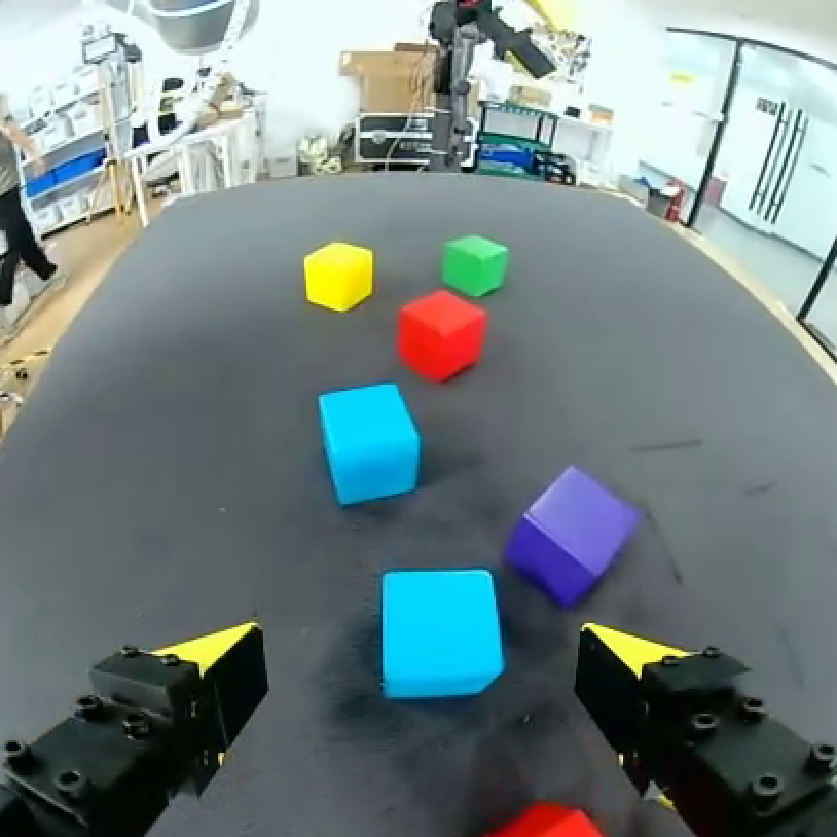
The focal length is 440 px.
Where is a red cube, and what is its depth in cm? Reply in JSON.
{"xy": [441, 332], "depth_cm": 18.5}
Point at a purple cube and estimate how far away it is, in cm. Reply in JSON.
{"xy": [568, 531], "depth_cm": 12.7}
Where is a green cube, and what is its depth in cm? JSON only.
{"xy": [476, 266], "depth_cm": 24.6}
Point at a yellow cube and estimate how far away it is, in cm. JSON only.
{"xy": [338, 274], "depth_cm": 22.5}
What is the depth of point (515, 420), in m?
0.196
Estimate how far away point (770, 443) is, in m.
0.212
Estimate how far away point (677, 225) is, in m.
3.332
